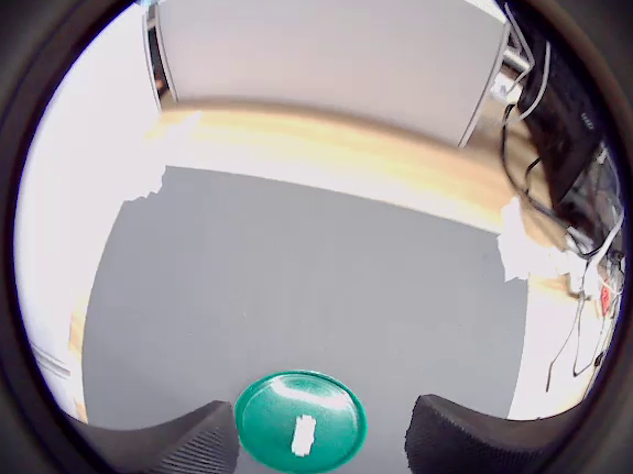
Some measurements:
### quick q: the terminal located at [302, 434] under 85 millimeters from the cam?
no

### For this image, determine the depth of the lid located at [268, 412]. Use mm. Leave out the unit.
165

### Would point [314, 6] be farther from the viewpoint than point [115, 197]?
no

### i need the depth for point [156, 75]
Use mm. Leave out the unit.
268

### Determine whether point [468, 237] is located at a distance greater than 100 millimeters from the camera.
yes

### Range to point [179, 294] (mm)? Leave out the unit.
204

### I want to know how far point [441, 112] is from the camera. Use mm. Leave out the unit.
242

